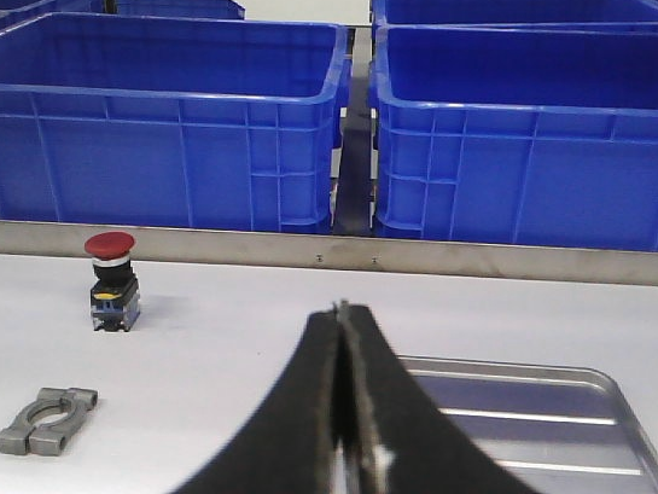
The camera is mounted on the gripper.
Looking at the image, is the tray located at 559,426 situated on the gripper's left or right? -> right
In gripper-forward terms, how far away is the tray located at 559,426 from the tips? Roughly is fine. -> 22 centimetres
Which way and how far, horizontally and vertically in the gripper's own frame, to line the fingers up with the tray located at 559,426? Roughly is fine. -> right: 15 centimetres and down: 22 centimetres
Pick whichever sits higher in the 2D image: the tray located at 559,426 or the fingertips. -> the fingertips
